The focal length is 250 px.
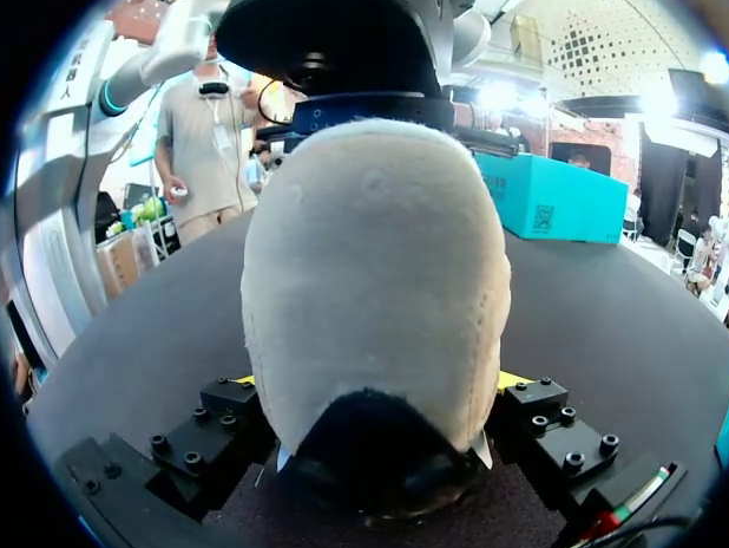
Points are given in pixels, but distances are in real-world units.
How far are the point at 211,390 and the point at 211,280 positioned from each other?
243 millimetres

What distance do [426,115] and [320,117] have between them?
4.8cm

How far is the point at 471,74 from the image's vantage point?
359.9 cm

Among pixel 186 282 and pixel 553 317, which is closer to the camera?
pixel 553 317

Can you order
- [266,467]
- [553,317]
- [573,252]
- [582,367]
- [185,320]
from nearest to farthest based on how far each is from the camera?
[266,467] → [582,367] → [553,317] → [185,320] → [573,252]

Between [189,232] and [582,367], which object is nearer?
[582,367]

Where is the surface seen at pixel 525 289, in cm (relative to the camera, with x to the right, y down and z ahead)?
(15.8, 1.5, 20.8)

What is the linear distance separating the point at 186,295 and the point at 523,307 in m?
0.348

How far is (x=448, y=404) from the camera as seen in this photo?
5.0 cm

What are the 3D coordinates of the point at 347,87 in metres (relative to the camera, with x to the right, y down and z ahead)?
(-0.009, -0.082, 0.087)

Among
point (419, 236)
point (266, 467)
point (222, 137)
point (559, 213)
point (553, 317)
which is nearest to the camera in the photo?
point (419, 236)

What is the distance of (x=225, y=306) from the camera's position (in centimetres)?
21.3

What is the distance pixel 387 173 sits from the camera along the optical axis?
49 millimetres

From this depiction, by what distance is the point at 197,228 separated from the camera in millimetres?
821

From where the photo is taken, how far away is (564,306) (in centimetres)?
17.4

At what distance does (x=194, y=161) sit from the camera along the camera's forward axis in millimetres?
729

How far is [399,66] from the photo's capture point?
0.232 ft

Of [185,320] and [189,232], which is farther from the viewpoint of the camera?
[189,232]

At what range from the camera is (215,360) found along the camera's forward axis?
0.484ft

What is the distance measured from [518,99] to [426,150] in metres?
5.943

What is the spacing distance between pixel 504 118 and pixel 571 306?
5533 mm

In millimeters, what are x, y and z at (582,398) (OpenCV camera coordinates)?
(128, 75, 91)

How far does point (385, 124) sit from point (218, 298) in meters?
0.245
